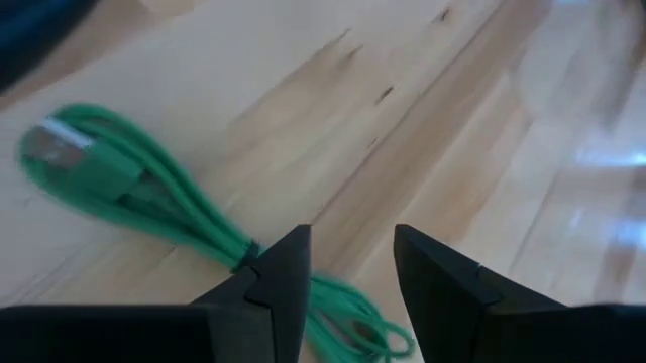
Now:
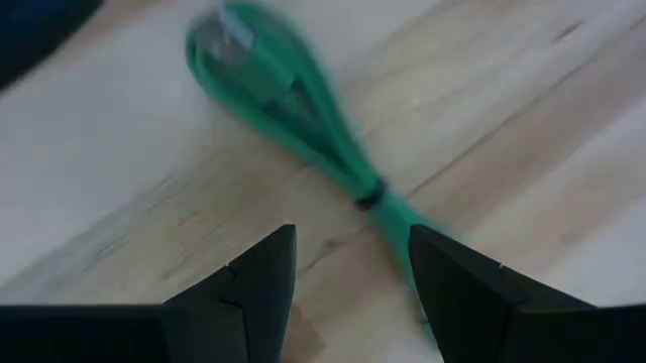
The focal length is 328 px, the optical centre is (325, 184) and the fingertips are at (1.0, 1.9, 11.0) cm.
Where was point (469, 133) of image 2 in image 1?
[327, 187]
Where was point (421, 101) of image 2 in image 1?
[278, 166]
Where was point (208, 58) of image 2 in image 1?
[47, 168]
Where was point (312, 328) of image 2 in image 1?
out of view
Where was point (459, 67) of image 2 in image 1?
[305, 132]
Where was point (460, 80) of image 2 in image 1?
[308, 143]
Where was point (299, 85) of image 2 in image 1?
[150, 175]
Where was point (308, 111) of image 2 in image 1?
[168, 195]
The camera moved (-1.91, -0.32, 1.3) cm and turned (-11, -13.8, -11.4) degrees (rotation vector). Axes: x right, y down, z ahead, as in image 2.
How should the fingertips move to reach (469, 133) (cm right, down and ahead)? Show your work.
Same point in image 1: (327, 187)
Lens distortion: small
Corrected for the turn = (327, 187) rotated by (11, 13.8, 11.4) degrees = (414, 131)
Shift in x = 414 - 469 = -55 px
Pixels from centre = 414 - 325 = 89 px
Depth = (focal length * move right - pixels from centre * move ahead) / shift = (328 * (-1.91) - 89 * 1.3) / (-55) = (-626.48 - 115.7) / (-55) = -742.18 / (-55) = 13.5 cm
Right of the camera = (x - centre x) * depth / focal length = (469 - 325) * 13.5 / 328 = 5.9 cm
Down from the camera = (y - centre y) * depth / focal length = (133 - 184) * 13.5 / 328 = -2.1 cm
Offset = (right, down, depth) - fingertips = (5.9, -2.1, 13.5) - (1.0, 1.9, 11.0) = (4.9, -4.0, 2.5) cm
Between the fingers? no
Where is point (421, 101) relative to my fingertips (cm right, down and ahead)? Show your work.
Same point in image 1: (278, 166)
Lens distortion: small
Corrected for the turn = (278, 166) rotated by (11, 13.8, 11.4) degrees = (368, 100)
Shift in x = 368 - 421 = -53 px
Pixels from centre = 368 - 325 = 43 px
Depth = (focal length * move right - pixels from centre * move ahead) / shift = (328 * (-1.91) - 43 * 1.3) / (-53) = (-626.48 - 55.9) / (-53) = -682.38 / (-53) = 12.9 cm
Right of the camera = (x - centre x) * depth / focal length = (421 - 325) * 12.9 / 328 = 3.8 cm
Down from the camera = (y - centre y) * depth / focal length = (101 - 184) * 12.9 / 328 = -3.3 cm
Offset = (right, down, depth) - fingertips = (3.8, -3.3, 12.9) - (1.0, 1.9, 11.0) = (2.8, -5.2, 1.9) cm
Between the fingers? no
